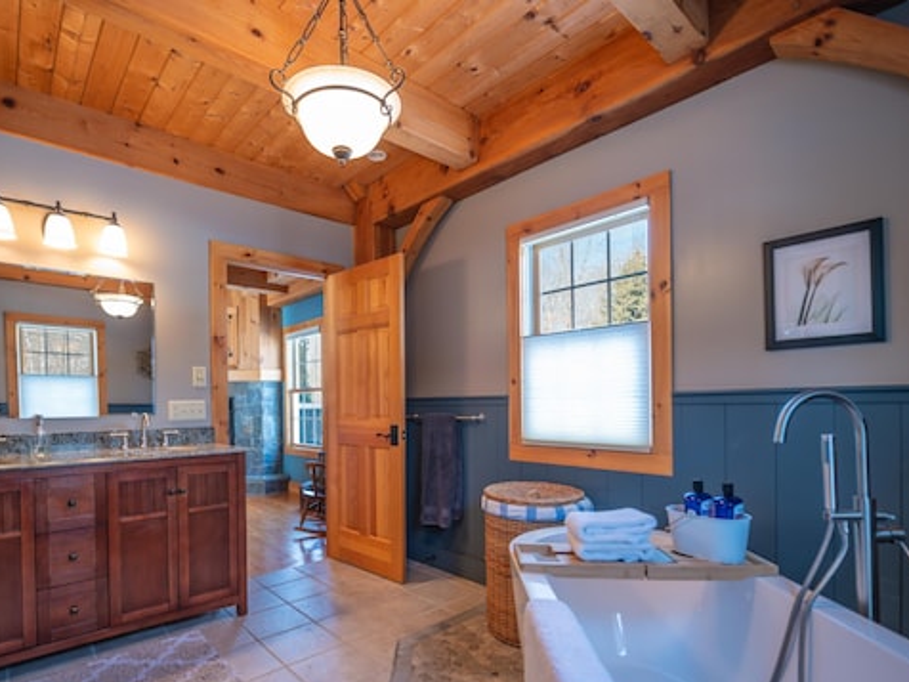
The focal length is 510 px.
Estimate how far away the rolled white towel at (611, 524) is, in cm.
177.3
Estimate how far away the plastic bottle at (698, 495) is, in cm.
176.0
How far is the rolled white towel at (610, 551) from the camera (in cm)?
173.2
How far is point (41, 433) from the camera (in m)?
2.649
